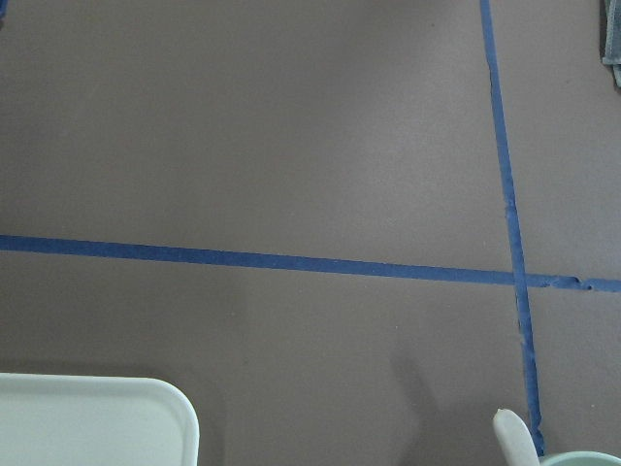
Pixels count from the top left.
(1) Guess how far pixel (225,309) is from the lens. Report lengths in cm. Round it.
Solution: Approximately 30 cm.
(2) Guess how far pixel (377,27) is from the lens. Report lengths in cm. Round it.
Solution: Approximately 38 cm.
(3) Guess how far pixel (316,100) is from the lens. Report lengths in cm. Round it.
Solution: Approximately 35 cm.
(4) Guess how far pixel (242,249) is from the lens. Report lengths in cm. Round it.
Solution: Approximately 31 cm.
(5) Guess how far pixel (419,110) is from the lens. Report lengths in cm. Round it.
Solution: Approximately 37 cm.
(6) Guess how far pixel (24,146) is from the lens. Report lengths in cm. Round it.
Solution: Approximately 31 cm.
